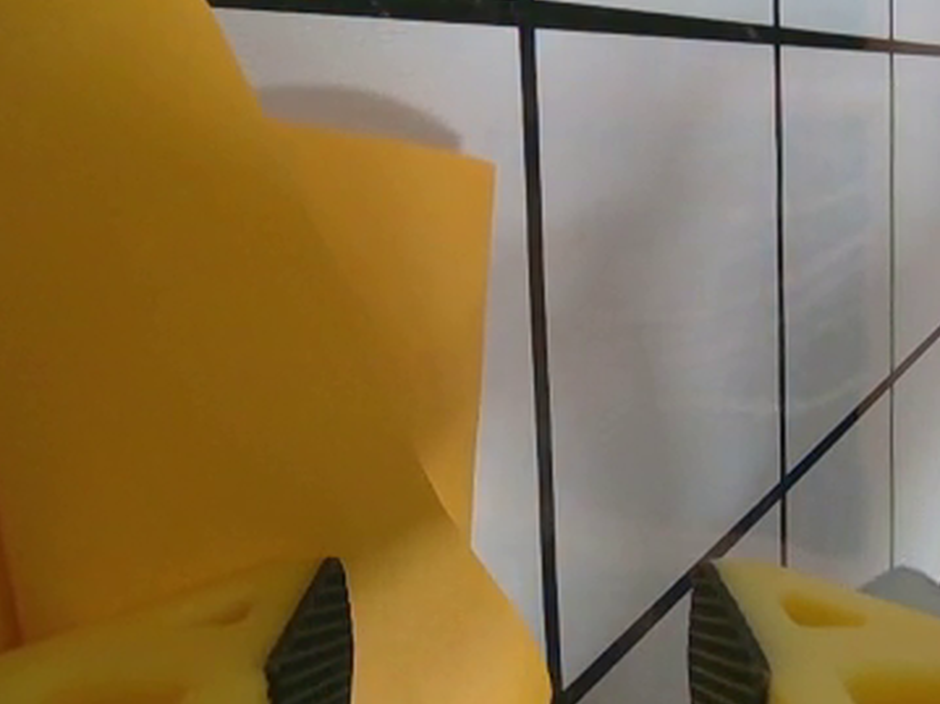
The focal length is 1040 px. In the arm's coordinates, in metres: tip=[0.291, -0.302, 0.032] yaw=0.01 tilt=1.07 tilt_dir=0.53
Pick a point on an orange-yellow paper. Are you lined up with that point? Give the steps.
Orange-yellow paper: pixel (202, 412)
Where the gripper would land if lowered straight down: (338, 562)
Gap right in the image ~ -0.017 m
Gap up in the image ~ 0.018 m
Image right, in the arm's axes = (cos(yaw), sin(yaw)) = (cos(0.01), sin(0.01)) = (1.000, 0.010)
Image up, in the arm's axes = (-sin(yaw), cos(yaw)) = (-0.010, 1.000)
Move = gap right * image right + gap up * image up = -0.017 * (1.000, 0.010) + 0.018 * (-0.010, 1.000) = (-0.017, 0.018) m
New position = tip + move = (0.291, -0.302) + (-0.017, 0.018) = (0.274, -0.284) m
Distance to move = sqrt((-0.017)**2 + 0.018**2) = 0.025 m
Lined up (within 0.02 m)? 0.025 >= 0.02, so no
